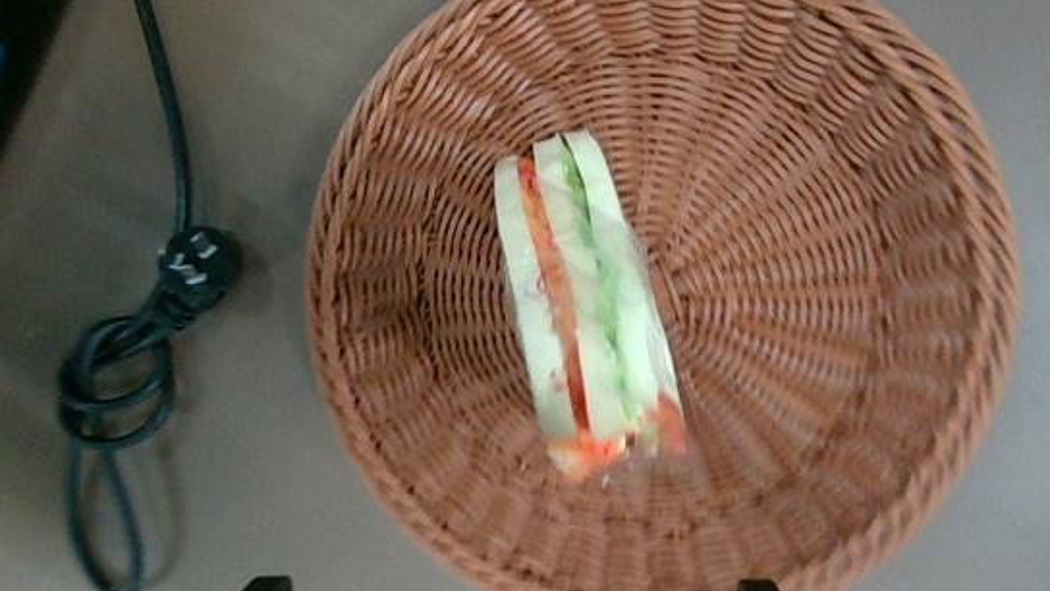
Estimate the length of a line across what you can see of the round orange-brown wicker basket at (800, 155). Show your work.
Actual size ≈ 29.0 cm
Opposite edges: (307, 282), (1016, 282)
Apparent size = 1016 − 307 = 709 px
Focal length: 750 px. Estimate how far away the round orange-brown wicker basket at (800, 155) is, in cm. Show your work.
Distance from the camera = focal length × actual size ÷ apparent size = 750 × 29.0 ÷ 709 = 30.7 cm
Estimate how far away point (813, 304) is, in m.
0.337
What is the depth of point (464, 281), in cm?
36.2
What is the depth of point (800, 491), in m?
0.345
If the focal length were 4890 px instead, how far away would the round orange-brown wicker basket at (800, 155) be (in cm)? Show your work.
Distance from the camera = focal length × actual size ÷ apparent size = 4890 × 29.0 ÷ 709 = 200.0 cm
